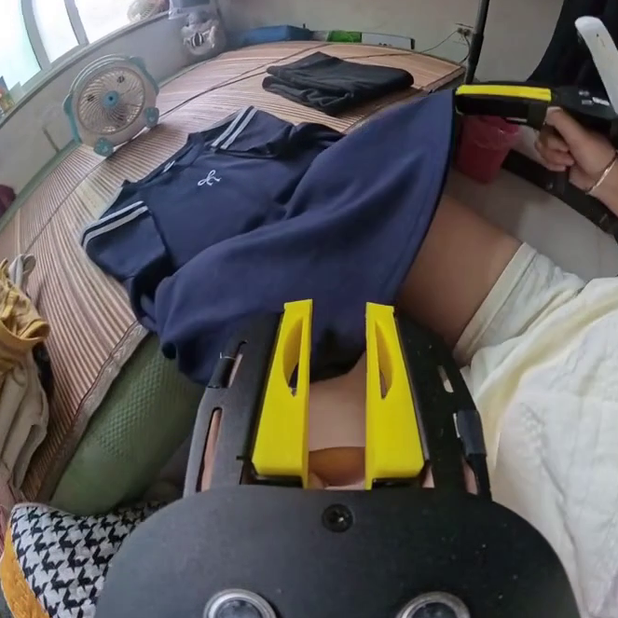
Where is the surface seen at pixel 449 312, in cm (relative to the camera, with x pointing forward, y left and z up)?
(28.0, -16.5, -0.3)

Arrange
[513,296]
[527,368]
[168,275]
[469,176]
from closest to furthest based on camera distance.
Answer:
[527,368], [513,296], [168,275], [469,176]

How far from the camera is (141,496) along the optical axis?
38.3cm

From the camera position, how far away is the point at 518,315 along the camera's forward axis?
0.751 ft

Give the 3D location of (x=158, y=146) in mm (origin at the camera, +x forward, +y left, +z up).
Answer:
(617, 449, 467)

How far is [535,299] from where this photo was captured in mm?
222

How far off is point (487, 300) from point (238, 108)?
82.8 cm

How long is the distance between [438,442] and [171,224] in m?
0.520

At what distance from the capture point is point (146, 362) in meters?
0.352

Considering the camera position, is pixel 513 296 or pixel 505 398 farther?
pixel 513 296

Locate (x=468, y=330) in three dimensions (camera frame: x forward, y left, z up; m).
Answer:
(0.265, -0.183, -0.024)

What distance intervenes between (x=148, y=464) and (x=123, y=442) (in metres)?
0.066

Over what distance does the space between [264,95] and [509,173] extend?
1.475m

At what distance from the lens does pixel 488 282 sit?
254mm

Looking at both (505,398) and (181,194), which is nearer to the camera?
(505,398)

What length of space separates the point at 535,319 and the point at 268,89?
0.921m

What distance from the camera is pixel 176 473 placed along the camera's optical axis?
52.0 cm

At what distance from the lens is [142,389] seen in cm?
34.4

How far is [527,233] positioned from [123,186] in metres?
1.618

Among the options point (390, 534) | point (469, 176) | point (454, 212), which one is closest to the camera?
point (390, 534)

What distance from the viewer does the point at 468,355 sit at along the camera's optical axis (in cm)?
27.0

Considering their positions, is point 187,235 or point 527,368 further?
point 187,235

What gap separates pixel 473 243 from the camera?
270 mm
